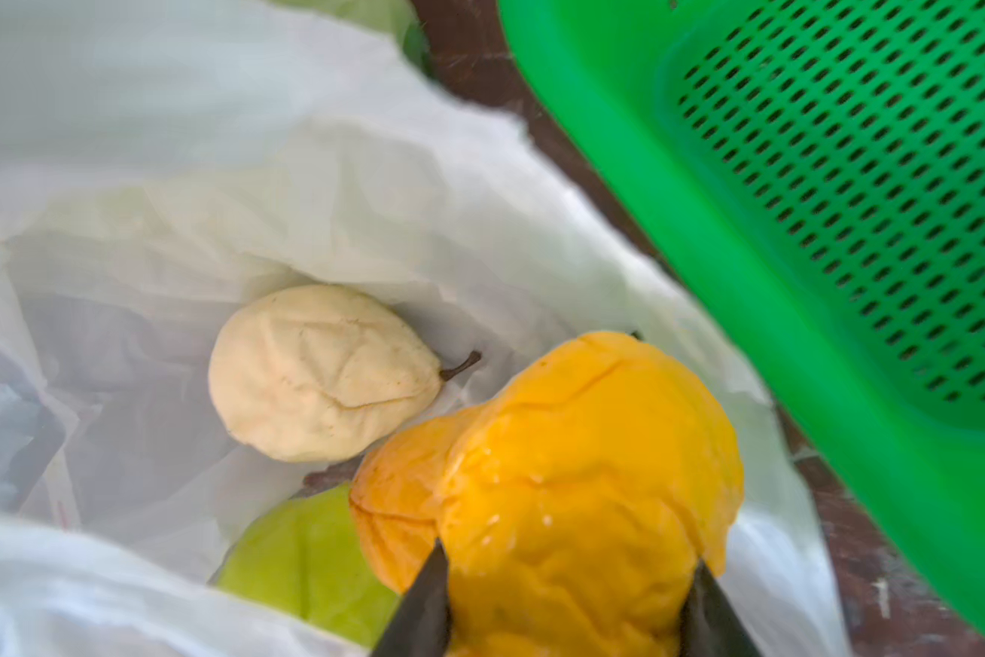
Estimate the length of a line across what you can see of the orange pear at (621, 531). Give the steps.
True span: about 4.7 cm
Endpoints: (438, 531), (727, 531)
Apparent span = 727 - 438 = 289 px
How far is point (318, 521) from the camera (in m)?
0.200
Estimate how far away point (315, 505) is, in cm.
20.7
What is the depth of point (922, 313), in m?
0.193
